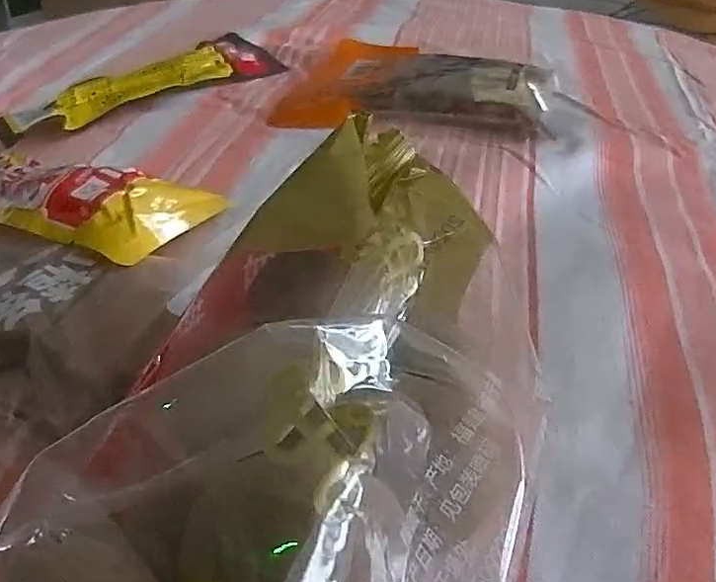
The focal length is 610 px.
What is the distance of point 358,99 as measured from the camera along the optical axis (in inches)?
11.08

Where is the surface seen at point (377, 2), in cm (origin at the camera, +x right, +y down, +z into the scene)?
(1.4, -23.6, 45.5)

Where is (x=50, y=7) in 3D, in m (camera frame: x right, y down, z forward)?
(-1.531, -1.548, 2.624)

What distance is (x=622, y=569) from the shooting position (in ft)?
0.367

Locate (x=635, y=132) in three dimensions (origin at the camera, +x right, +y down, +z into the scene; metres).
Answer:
(0.133, -0.084, 0.272)

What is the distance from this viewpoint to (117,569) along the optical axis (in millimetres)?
66

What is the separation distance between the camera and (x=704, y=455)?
0.134 m

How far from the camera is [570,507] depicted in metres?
0.124

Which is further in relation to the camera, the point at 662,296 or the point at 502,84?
the point at 502,84

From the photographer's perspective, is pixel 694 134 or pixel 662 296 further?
pixel 694 134

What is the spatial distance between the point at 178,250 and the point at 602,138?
7.59 inches

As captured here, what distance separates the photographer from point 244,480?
0.237 ft

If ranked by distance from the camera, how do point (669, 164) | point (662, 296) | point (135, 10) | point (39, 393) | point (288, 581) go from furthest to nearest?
point (135, 10) → point (669, 164) → point (662, 296) → point (39, 393) → point (288, 581)

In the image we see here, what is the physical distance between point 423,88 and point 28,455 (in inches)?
8.52

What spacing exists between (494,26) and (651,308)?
304 mm

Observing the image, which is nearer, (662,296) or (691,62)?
(662,296)

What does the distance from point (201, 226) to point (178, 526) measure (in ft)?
0.502

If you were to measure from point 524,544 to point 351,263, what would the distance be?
70 mm

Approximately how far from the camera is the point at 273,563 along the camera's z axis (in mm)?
65

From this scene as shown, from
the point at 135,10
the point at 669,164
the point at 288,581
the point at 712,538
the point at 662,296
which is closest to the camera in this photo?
the point at 288,581

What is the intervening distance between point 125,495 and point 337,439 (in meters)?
0.030

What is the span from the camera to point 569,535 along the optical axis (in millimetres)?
119

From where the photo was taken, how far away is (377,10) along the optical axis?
1.418 ft
